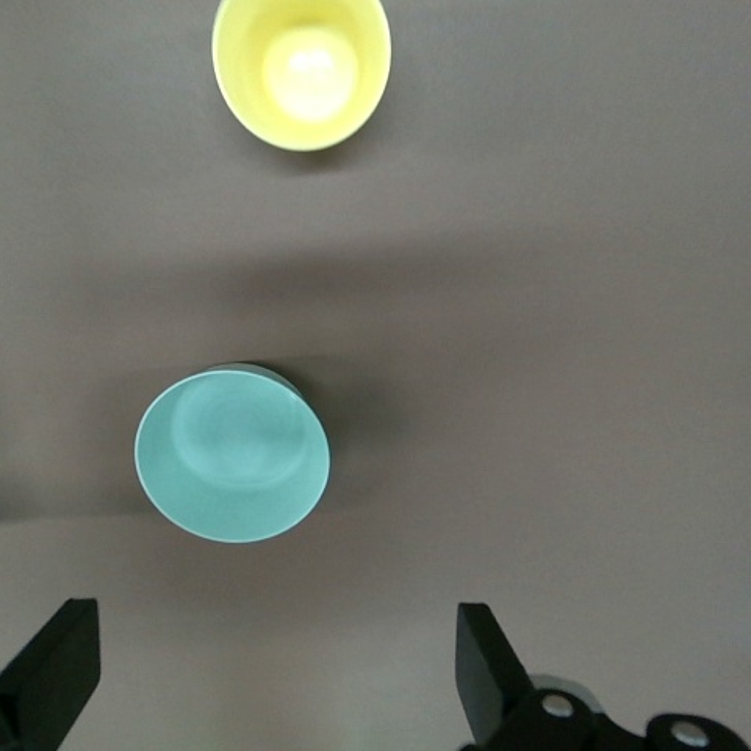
Prompt: Tell me the along-axis distance from the gripper's tips to the cup. No need to be exact.
Response: 19 centimeters

Prompt: Operator question: how far should I jog the arm left/right and up/down to center on the cup? No need to be exact.
Response: right 0 centimeters, then up 22 centimeters

Prompt: Is the bowl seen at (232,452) to your left, gripper-wise?
Response: yes

